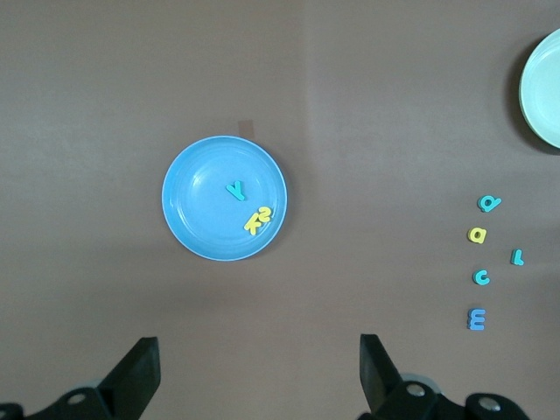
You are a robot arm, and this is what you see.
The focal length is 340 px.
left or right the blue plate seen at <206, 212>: Left
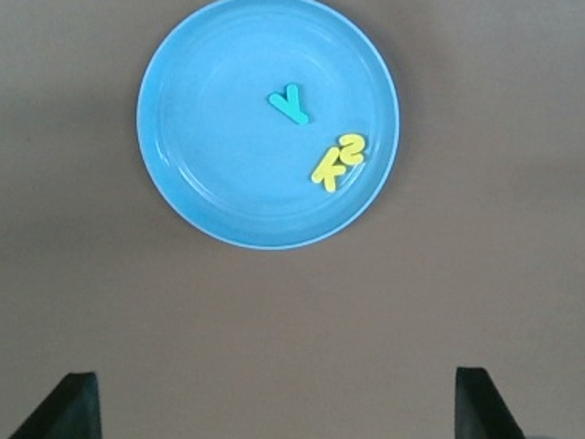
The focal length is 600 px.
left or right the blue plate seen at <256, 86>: Left
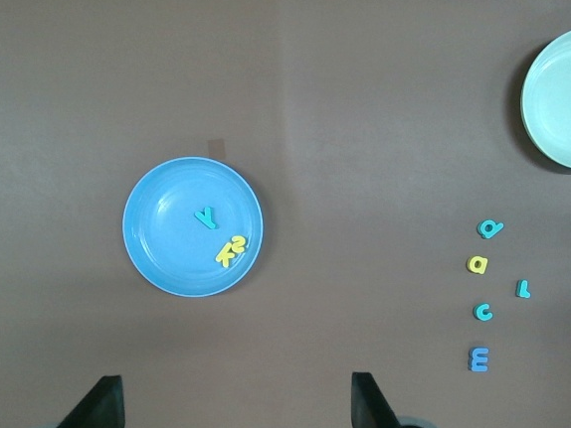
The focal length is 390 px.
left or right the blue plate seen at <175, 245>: Left
